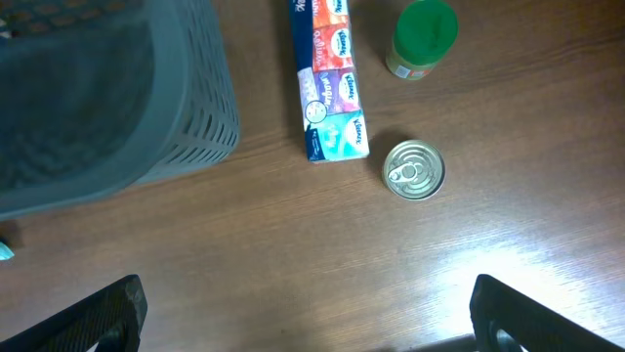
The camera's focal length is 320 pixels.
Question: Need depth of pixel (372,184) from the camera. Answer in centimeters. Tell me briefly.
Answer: Roughly 43.0 cm.

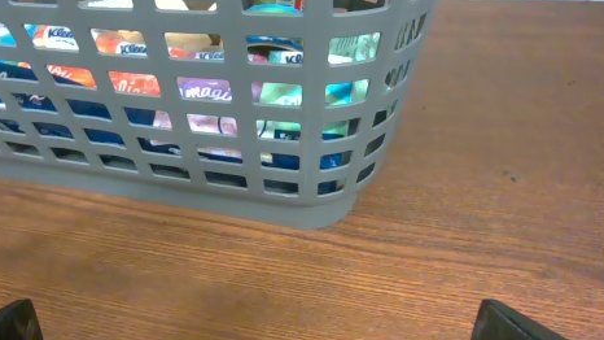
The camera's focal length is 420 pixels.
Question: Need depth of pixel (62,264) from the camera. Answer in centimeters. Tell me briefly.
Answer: Roughly 26.5 cm.

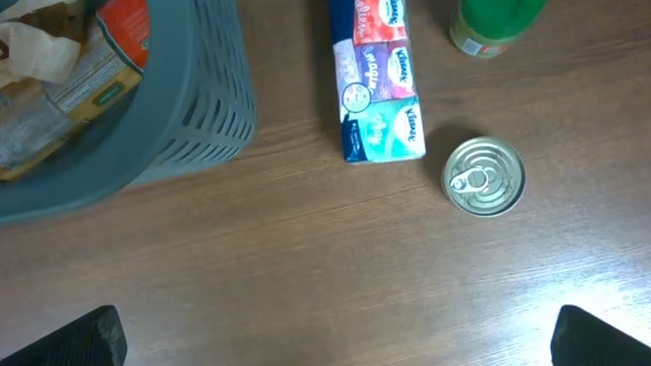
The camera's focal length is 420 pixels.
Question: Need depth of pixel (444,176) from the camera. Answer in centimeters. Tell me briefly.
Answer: Roughly 39.4 cm.

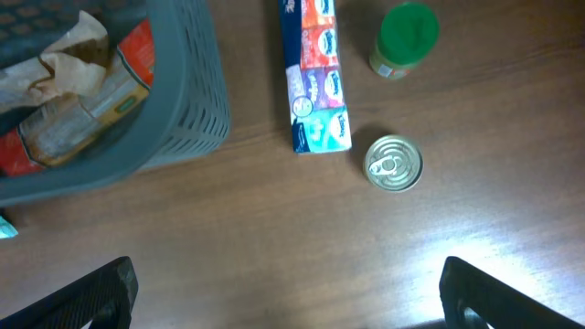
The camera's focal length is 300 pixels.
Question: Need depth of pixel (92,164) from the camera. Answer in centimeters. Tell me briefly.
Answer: Roughly 16.2 cm.

